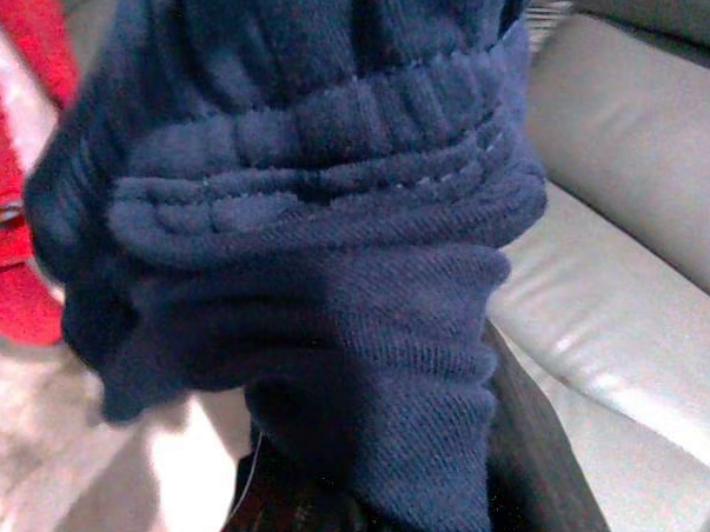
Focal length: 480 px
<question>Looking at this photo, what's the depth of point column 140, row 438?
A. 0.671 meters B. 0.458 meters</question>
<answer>A.</answer>
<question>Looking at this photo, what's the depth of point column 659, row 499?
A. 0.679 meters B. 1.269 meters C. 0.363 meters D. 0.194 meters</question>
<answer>C.</answer>
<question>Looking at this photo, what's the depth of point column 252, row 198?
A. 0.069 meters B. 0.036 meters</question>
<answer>A.</answer>
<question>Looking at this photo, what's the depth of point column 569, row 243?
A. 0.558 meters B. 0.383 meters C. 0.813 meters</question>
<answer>A.</answer>
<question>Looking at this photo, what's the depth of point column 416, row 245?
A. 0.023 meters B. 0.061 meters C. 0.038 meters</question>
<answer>B.</answer>
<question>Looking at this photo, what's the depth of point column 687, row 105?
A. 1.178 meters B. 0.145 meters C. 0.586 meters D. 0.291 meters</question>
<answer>C.</answer>
